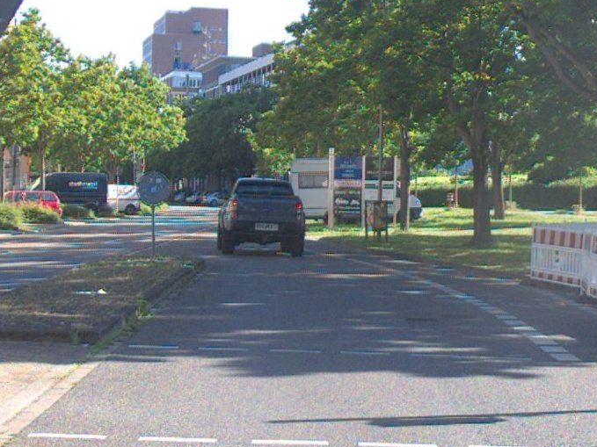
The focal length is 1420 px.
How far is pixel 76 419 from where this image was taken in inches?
374

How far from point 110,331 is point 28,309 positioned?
1.54 metres

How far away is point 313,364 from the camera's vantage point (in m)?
12.8

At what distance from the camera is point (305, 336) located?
49.8 ft

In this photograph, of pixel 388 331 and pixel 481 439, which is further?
pixel 388 331

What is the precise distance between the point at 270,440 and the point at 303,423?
76cm

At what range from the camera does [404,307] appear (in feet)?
61.8

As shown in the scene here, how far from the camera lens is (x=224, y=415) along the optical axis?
976 centimetres

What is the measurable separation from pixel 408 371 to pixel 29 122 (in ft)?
184

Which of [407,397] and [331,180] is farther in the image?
[331,180]

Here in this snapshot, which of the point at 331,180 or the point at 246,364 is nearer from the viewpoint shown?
the point at 246,364

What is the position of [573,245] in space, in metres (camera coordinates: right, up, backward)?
(4.77, -0.36, -24.43)

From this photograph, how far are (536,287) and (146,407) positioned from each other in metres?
14.3

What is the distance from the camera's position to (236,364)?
41.2ft

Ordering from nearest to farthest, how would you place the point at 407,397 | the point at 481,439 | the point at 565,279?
the point at 481,439
the point at 407,397
the point at 565,279

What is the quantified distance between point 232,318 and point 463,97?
2395cm

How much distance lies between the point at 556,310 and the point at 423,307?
1.83 m

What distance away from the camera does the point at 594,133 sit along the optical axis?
50.3 m

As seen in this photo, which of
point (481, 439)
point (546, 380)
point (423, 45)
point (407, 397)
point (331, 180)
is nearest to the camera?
point (481, 439)

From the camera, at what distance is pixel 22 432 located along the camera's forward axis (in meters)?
8.87

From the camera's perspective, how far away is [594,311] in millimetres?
19056

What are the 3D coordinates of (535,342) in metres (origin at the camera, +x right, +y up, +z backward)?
(2.52, -1.20, -15.02)

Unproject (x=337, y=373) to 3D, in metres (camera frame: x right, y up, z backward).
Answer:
(0.34, -1.22, -12.14)
